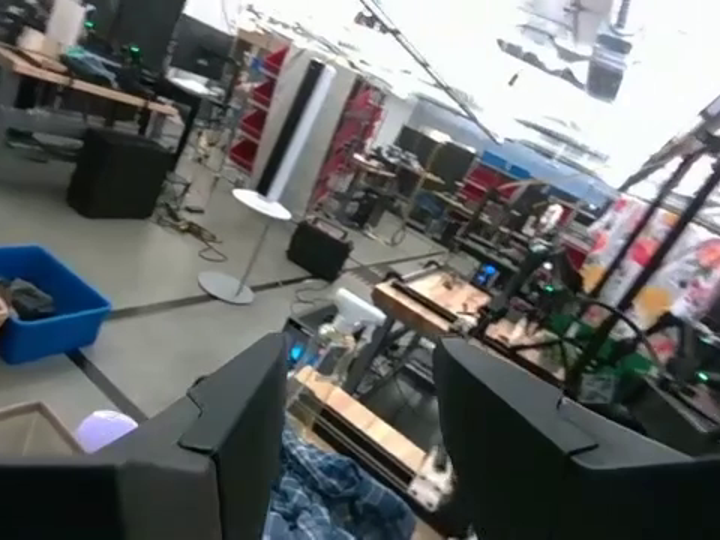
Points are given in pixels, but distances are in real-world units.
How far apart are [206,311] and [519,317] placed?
185.7cm

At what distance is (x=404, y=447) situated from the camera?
0.95 m

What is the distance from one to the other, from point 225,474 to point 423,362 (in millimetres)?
3058

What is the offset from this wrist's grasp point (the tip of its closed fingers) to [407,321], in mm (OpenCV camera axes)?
(179, 183, 1819)

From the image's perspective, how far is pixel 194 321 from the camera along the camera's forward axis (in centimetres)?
284.1

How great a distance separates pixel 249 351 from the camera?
92 millimetres

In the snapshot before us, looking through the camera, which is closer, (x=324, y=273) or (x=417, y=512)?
(x=417, y=512)

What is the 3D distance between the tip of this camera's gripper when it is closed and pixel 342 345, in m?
0.70

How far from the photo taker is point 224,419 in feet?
0.21

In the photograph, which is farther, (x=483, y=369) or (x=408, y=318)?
(x=408, y=318)

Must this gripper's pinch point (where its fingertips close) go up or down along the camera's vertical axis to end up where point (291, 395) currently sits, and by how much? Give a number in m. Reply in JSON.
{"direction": "down", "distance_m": 0.199}

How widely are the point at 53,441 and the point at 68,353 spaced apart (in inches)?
75.80

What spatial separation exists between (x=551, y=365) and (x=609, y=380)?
150.0cm

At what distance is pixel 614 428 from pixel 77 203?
3983mm

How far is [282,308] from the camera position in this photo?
3.58 m

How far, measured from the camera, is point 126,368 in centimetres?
218.6

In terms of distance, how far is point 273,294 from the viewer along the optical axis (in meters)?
3.72

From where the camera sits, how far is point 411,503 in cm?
81.7

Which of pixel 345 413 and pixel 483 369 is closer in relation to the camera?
pixel 483 369

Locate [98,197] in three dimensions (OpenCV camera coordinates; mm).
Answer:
(-1905, -530, 3381)

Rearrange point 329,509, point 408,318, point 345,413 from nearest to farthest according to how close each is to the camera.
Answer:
1. point 329,509
2. point 345,413
3. point 408,318

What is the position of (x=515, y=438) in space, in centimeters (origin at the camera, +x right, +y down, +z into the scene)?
(2.2, 2.4, 7.1)

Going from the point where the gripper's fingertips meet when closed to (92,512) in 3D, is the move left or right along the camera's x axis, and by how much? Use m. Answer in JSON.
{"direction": "left", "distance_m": 0.021}

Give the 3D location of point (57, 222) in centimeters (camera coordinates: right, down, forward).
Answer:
(-205.7, -32.2, 313.4)

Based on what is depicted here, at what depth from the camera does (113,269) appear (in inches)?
115.57

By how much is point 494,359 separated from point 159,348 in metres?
2.62

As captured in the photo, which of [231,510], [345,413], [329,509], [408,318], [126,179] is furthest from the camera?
[126,179]
